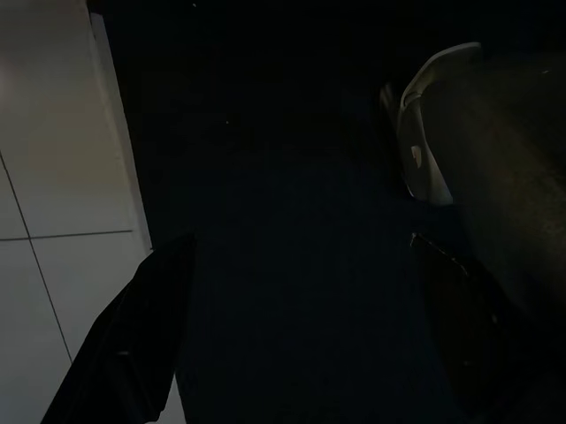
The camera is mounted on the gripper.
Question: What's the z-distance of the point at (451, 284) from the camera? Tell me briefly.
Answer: Roughly 3.3 inches.

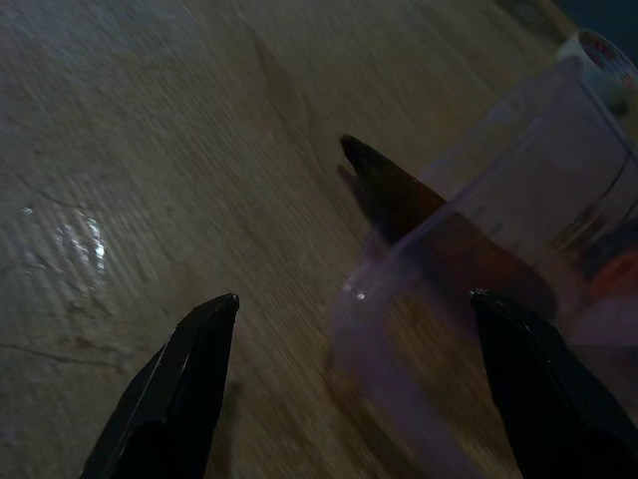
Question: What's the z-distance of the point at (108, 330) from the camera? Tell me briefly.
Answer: Roughly 4.8 inches.

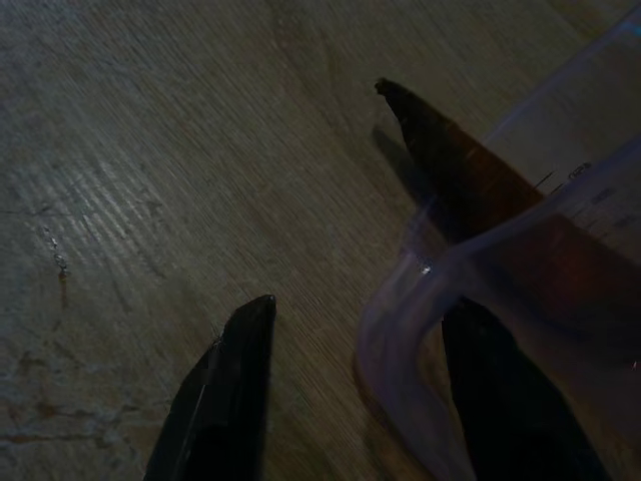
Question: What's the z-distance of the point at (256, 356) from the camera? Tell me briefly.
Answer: Roughly 3.4 inches.

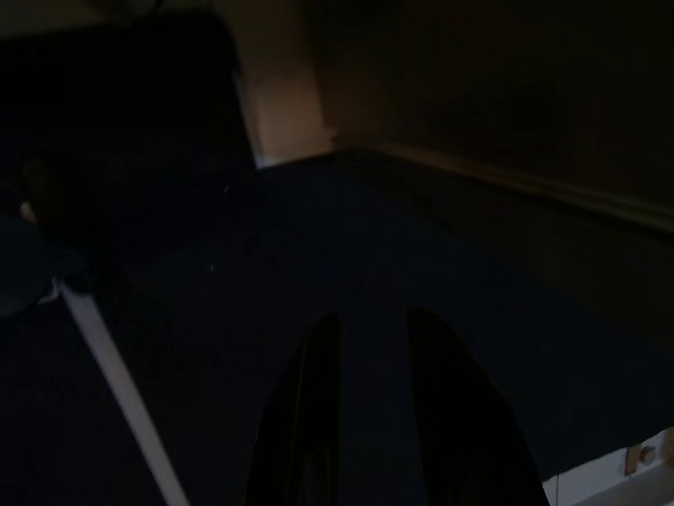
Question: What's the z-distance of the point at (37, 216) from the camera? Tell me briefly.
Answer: Roughly 21.5 inches.

